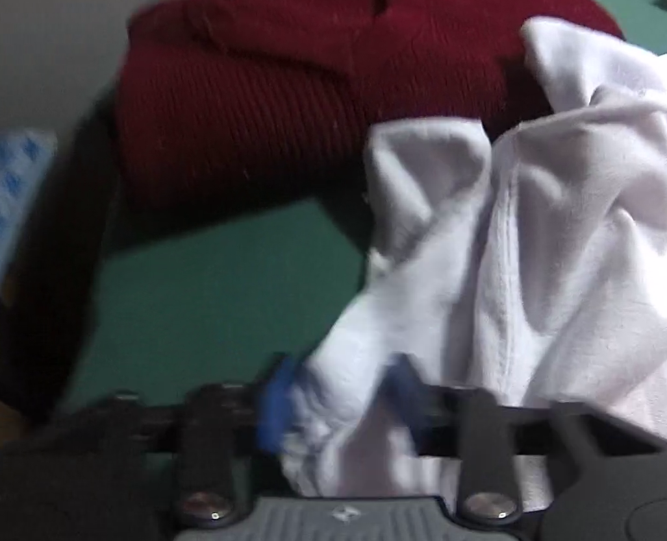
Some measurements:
please estimate depth for point [625, 21] -> 30.4 cm
please estimate depth for point [355, 402] -> 14.5 cm
please estimate depth for point [14, 338] -> 38.5 cm
